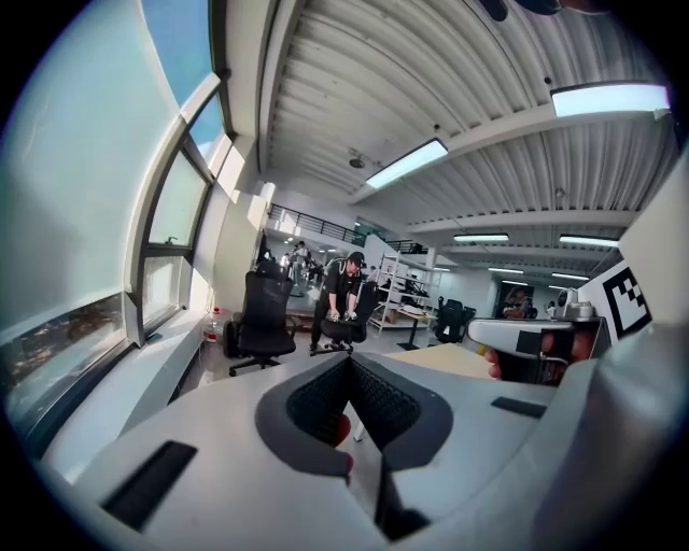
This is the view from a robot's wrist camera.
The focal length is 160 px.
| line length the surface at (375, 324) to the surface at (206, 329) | 329 cm |
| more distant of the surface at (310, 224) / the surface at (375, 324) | the surface at (310, 224) |
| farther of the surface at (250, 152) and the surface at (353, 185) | the surface at (353, 185) |
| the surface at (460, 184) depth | 191 cm |
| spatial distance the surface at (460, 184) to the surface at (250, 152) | 285 cm |
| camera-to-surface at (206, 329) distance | 135 cm |
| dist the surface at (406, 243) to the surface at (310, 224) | 332 cm |
